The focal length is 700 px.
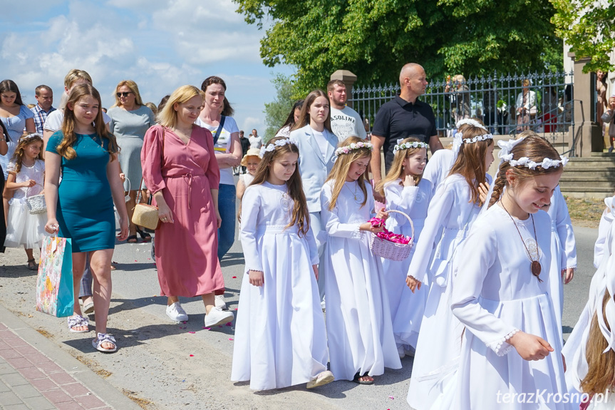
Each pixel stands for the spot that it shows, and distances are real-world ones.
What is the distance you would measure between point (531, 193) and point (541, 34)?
24791 mm

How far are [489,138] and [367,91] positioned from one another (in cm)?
1446

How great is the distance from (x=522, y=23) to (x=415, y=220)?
21.3 metres

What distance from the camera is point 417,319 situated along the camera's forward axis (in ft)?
18.5

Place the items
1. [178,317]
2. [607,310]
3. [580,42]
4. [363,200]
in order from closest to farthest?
[607,310], [363,200], [178,317], [580,42]

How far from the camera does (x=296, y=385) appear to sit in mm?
4914

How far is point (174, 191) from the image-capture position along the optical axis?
6.31m

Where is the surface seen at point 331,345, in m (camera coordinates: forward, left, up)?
(5.04, -0.17, -1.01)

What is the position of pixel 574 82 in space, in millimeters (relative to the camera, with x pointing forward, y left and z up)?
(17734, -6774, 3115)

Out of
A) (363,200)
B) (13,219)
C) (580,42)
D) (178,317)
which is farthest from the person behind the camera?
(580,42)

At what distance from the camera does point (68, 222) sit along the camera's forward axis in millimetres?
5785

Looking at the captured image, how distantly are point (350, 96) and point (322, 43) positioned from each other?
865cm

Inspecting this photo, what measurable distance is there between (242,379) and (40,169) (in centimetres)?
561

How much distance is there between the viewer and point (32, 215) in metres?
8.95

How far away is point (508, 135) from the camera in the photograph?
57.4 feet

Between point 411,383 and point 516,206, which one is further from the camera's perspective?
point 411,383

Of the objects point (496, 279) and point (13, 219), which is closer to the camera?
point (496, 279)

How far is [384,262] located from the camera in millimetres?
6000

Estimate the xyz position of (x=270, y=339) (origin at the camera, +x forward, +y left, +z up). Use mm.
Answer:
(4789, 254, -924)

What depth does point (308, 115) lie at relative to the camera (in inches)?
278

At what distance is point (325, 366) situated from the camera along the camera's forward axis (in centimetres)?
479

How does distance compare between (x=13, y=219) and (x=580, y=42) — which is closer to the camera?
(x=13, y=219)

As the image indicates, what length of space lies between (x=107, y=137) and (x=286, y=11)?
25.0m
